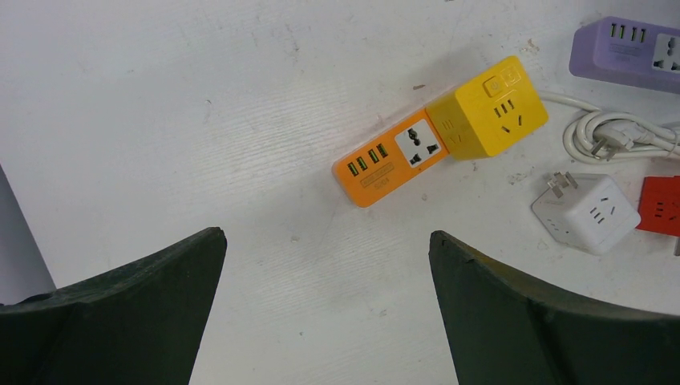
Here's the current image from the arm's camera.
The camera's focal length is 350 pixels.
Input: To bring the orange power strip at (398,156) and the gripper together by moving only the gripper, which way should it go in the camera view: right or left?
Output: Right
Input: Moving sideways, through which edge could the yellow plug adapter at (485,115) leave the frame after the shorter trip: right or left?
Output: Right
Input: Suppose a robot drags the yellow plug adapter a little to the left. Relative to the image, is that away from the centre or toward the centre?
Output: Toward the centre
